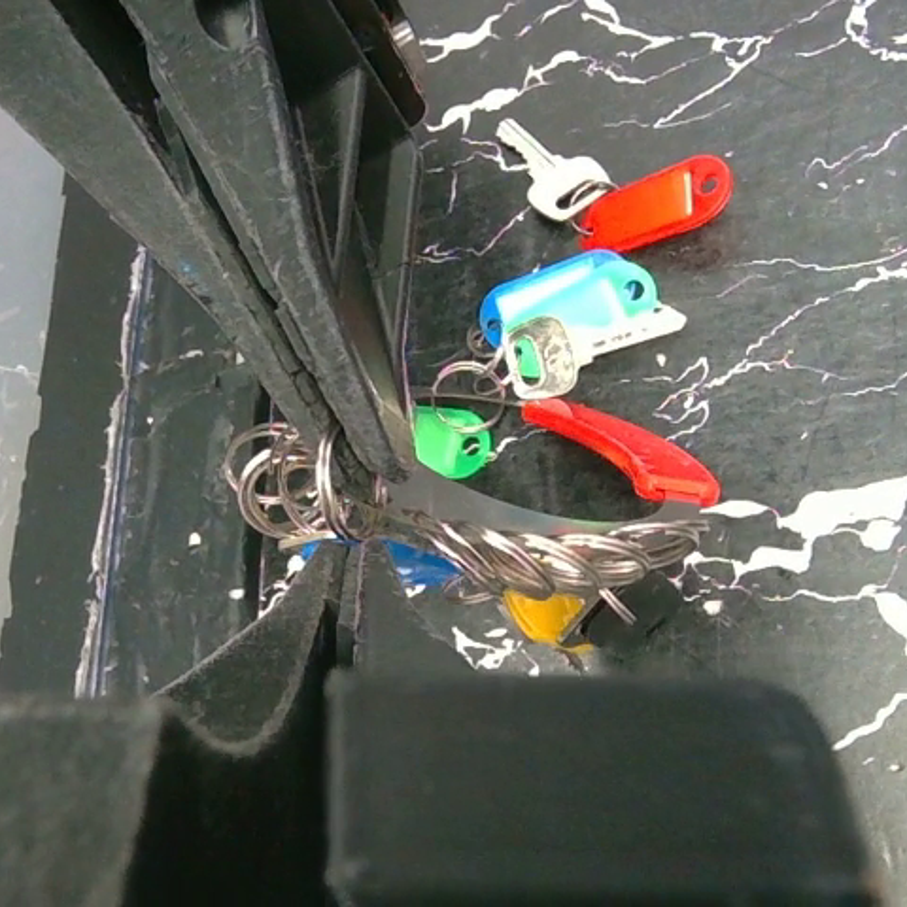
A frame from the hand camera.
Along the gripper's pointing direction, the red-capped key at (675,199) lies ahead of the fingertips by 12.6 cm.
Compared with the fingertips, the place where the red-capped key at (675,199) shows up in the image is higher.
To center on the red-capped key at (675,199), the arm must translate right.
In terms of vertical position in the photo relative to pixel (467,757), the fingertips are further up.
